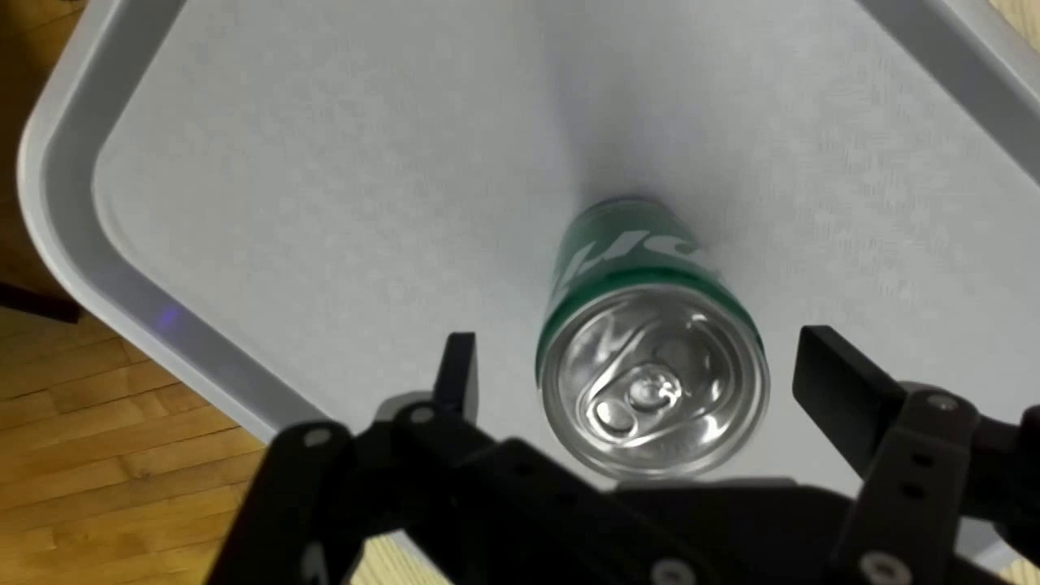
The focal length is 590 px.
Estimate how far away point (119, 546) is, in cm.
128.5
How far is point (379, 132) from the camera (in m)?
0.234
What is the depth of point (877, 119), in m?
0.214
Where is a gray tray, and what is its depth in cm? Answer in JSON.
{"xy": [312, 167], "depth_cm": 24.0}
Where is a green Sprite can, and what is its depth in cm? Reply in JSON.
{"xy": [652, 372], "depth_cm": 14.0}
